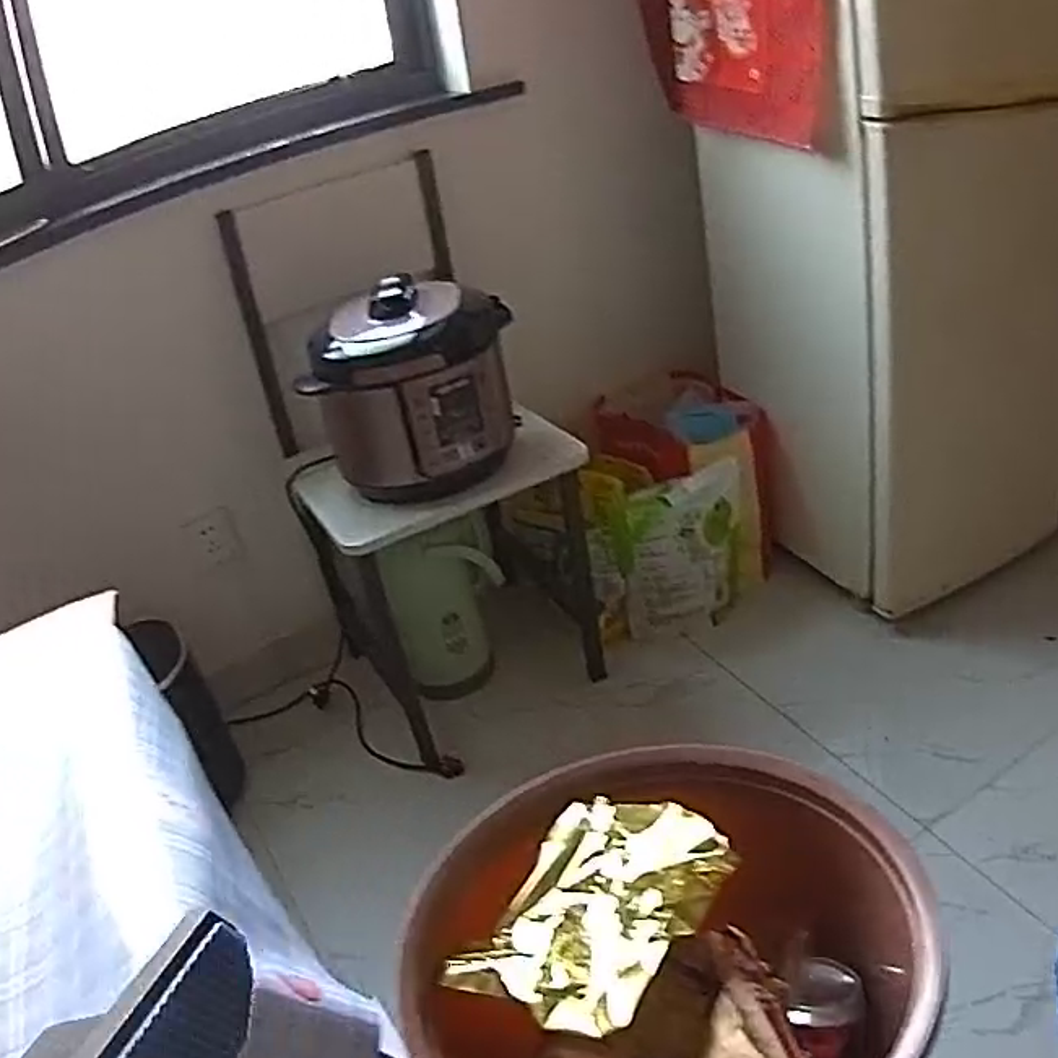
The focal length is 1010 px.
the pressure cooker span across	1 foot.
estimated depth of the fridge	4 feet.
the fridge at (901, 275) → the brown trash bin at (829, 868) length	3 feet.
